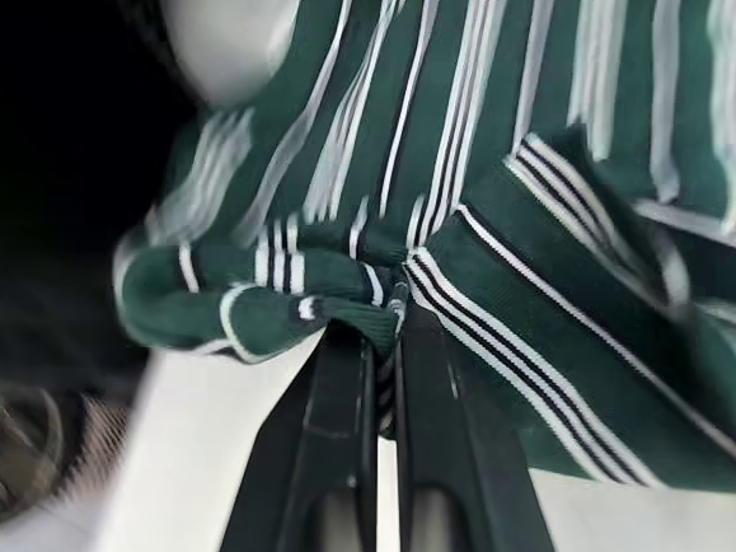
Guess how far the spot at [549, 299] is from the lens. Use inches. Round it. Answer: 4 inches
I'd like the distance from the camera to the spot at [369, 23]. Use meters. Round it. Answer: 0.17 meters
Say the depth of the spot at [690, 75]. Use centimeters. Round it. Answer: 13 centimeters
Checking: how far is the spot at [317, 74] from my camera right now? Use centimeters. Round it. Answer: 17 centimeters
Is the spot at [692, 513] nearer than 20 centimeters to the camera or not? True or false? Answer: true
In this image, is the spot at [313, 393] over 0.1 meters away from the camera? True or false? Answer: false
